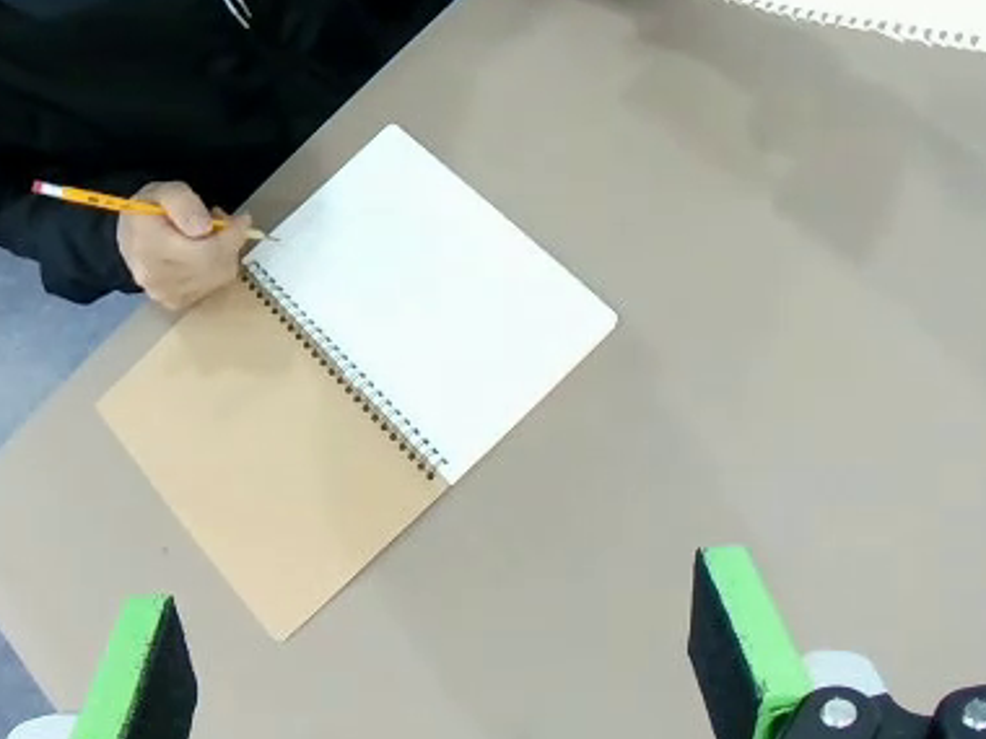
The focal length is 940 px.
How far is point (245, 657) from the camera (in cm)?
53.8
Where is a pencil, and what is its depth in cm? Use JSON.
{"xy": [79, 195], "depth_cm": 59.3}
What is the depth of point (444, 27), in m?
0.651
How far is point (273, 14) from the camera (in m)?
0.632
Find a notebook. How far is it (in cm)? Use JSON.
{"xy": [310, 408], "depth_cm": 57.8}
